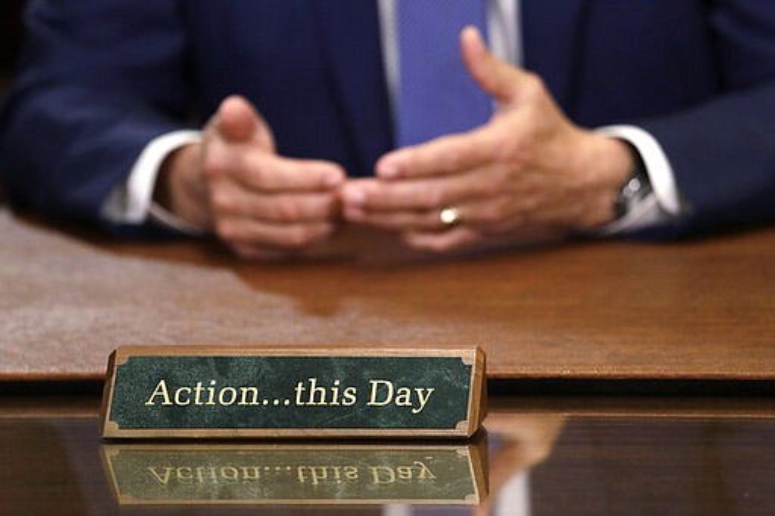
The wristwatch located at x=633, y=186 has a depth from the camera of 156.1 centimeters.
